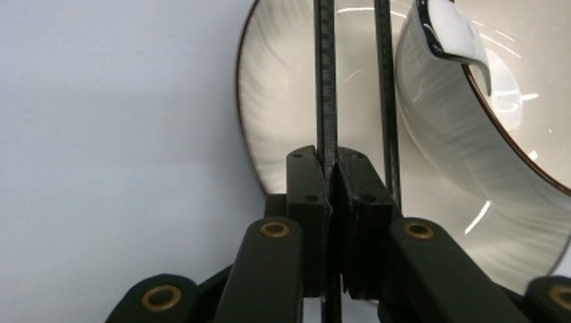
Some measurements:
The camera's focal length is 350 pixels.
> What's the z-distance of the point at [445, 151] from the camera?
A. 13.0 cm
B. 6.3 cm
A
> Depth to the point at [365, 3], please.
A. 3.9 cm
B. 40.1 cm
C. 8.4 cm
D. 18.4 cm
D
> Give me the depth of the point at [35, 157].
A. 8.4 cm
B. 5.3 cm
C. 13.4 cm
C
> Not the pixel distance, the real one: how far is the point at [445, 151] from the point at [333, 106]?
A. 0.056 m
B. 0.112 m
A
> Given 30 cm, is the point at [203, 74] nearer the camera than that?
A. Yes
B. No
A
